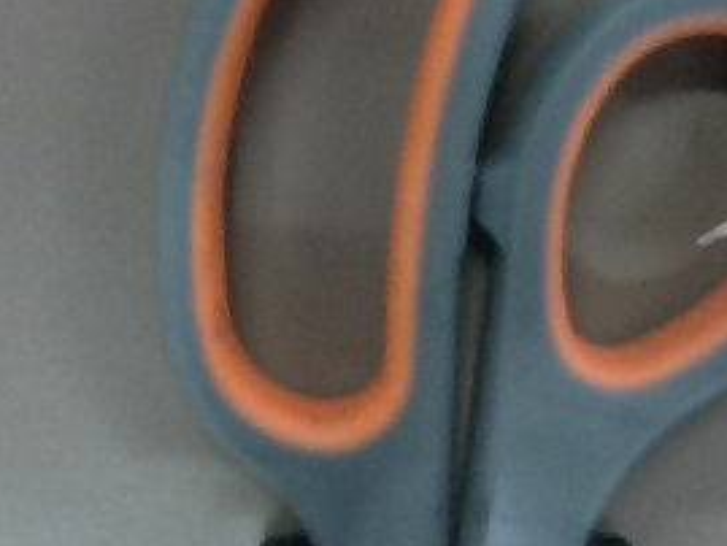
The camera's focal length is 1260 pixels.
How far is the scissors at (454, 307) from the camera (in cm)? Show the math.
Actual size ≈ 6.5 cm
Opposite edges: (169, 122), (656, 439)
Size in pixels = √((656 - 169)² + (439 - 122)²) = 581 px
Distance from the camera = focal length · actual size / size in pixels = 1260 · 6.5 / 581 = 14.1 cm
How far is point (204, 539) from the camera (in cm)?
15.1
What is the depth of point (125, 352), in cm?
14.8
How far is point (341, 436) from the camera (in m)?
0.138
